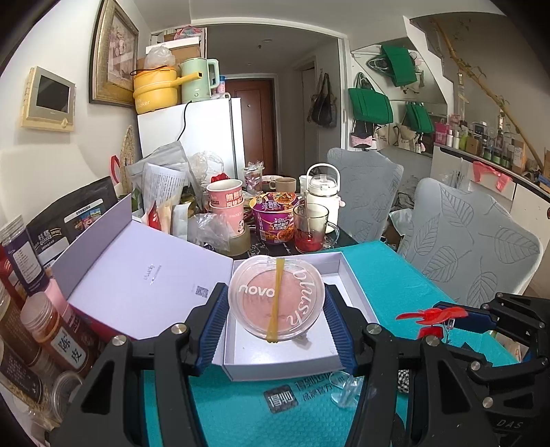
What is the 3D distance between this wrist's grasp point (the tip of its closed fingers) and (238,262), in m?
0.28

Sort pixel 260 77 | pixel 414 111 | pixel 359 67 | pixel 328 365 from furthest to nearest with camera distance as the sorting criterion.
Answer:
pixel 260 77, pixel 414 111, pixel 359 67, pixel 328 365

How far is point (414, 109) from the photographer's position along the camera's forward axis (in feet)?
5.28

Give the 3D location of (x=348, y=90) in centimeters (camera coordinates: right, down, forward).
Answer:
(68.1, -130.7, 152.7)

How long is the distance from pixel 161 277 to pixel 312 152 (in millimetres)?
2730

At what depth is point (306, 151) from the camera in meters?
2.87

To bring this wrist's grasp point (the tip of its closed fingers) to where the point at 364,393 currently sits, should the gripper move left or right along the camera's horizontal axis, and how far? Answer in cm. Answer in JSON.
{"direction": "right", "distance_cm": 2.8}

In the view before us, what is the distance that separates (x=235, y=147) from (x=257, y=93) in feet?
10.32

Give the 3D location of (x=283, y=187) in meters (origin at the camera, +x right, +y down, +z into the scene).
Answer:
(0.037, -0.183, 0.844)

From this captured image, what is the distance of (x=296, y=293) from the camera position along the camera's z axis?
113 millimetres

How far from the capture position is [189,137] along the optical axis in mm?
851

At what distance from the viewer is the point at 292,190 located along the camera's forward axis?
0.82 m

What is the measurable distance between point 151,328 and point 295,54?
3186mm

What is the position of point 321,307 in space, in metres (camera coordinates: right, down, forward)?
(0.026, 0.041, 0.108)

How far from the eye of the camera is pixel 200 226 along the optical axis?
379 mm

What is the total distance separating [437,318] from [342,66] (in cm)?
213.6

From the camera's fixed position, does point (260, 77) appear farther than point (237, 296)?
Yes

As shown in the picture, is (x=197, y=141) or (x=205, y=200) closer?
(x=205, y=200)

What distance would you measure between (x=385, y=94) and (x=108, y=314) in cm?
255.8

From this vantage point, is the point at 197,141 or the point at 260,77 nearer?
the point at 197,141

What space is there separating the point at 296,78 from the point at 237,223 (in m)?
3.19

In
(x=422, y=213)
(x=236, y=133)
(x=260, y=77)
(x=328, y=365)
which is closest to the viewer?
(x=328, y=365)

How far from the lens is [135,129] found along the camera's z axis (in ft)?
2.62

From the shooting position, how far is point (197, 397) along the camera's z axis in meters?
0.22

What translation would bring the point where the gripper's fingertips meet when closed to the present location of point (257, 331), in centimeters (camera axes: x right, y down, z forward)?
(-0.9, 1.8, -2.8)

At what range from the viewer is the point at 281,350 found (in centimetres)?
28.9

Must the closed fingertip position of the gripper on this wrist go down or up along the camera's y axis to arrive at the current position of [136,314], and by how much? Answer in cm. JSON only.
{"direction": "down", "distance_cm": 6.9}
